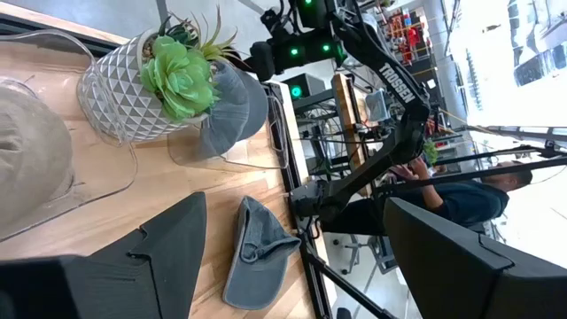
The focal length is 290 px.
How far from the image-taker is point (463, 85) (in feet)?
15.446

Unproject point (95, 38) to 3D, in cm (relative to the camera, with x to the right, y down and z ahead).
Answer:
(-28.4, -18.5, 42.4)

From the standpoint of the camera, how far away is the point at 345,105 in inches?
75.65

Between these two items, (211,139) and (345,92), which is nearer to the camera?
(211,139)

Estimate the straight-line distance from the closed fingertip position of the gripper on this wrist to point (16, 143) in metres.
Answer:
0.280

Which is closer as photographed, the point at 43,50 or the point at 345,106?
the point at 43,50

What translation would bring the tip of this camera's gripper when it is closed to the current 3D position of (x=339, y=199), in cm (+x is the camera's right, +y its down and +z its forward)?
(13.7, 8.3, 66.8)

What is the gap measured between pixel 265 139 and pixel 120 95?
0.483 meters

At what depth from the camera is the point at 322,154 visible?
2.495 metres

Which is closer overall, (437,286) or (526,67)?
(437,286)

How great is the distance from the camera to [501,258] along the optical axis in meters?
0.065

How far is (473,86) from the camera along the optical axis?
464.3 centimetres

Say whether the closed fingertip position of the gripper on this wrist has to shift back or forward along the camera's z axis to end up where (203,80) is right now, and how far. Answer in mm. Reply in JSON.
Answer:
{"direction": "forward", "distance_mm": 269}

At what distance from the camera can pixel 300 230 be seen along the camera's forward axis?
2.773 ft

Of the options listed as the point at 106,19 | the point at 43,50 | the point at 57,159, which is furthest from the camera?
the point at 106,19

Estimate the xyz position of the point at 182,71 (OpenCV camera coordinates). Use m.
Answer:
(-0.128, -0.113, 0.354)

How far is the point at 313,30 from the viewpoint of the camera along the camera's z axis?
20.63 inches

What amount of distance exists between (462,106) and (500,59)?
84.7 centimetres

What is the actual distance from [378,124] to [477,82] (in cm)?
364.9

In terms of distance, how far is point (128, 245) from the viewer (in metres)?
0.065

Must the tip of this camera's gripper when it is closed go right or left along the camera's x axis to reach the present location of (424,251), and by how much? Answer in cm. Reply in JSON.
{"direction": "right", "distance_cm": 3.1}

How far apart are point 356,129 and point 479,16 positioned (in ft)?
13.413

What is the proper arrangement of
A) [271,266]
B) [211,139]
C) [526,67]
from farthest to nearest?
[526,67] > [271,266] > [211,139]

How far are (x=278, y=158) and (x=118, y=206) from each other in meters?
0.504

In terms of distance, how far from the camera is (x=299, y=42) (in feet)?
1.745

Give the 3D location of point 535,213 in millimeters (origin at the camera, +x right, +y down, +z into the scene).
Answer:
(3157, 654, 3580)

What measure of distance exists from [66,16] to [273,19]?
3.929 ft
